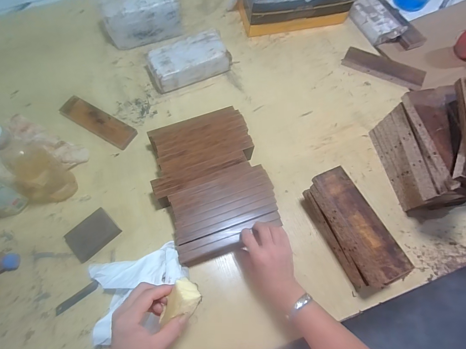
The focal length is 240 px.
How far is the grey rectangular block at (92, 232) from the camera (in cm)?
53.4
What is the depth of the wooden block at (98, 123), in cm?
64.2
